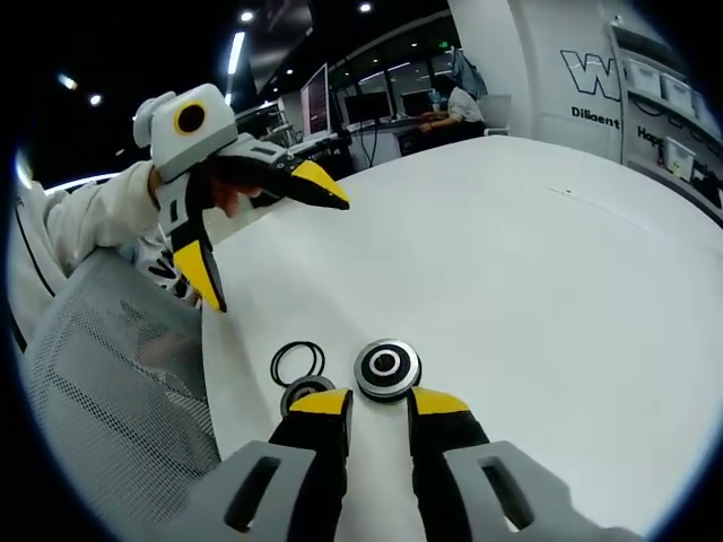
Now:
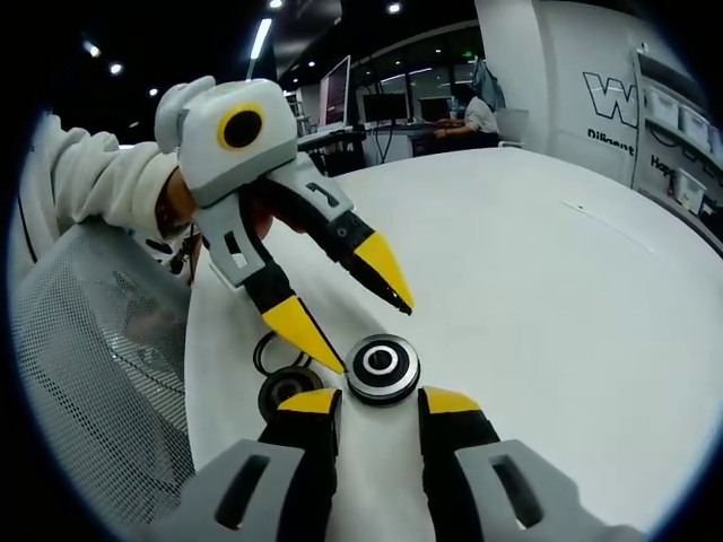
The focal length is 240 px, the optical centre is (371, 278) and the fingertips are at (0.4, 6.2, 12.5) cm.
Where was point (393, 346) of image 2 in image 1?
[395, 349]
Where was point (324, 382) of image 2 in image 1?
[336, 385]
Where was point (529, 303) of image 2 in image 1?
[520, 294]
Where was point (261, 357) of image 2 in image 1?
[278, 370]
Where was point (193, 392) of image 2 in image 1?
[217, 404]
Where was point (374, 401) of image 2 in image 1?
[382, 399]
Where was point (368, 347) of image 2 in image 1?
[374, 351]
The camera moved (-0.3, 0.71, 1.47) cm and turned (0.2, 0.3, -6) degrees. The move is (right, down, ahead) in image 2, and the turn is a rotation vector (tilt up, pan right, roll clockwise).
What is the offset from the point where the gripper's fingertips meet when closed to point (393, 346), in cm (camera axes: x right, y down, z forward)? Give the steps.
Same point in image 1: (395, 349)
Lens distortion: small
With the camera's turn undone = (395, 349) rotated by (-0.2, -0.3, 6) degrees = (386, 352)
Shift in x = 386 - 393 = -7 px, too small to triangulate
Depth by eye ≈ 13.3 cm
Right of the camera ≈ 1.3 cm
Down from the camera ≈ 3.9 cm
Offset = (right, down, depth) - fingertips = (1.3, 3.9, 13.3) - (0.4, 6.2, 12.5) = (0.9, -2.3, 0.8) cm
Would the fingertips close on that exact spot? no
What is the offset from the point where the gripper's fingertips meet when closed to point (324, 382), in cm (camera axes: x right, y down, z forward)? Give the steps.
Same point in image 1: (336, 385)
Lens distortion: small
With the camera's turn undone = (336, 385) rotated by (-0.2, -0.3, 6) degrees = (324, 382)
Shift in x = 324 - 324 = 0 px, too small to triangulate
Depth by eye ≈ 13.9 cm
Right of the camera ≈ -2.9 cm
Down from the camera ≈ 6.6 cm
Offset = (right, down, depth) - fingertips = (-2.9, 6.6, 13.9) - (0.4, 6.2, 12.5) = (-3.3, 0.4, 1.4) cm
Would the fingertips close on that exact spot? maybe
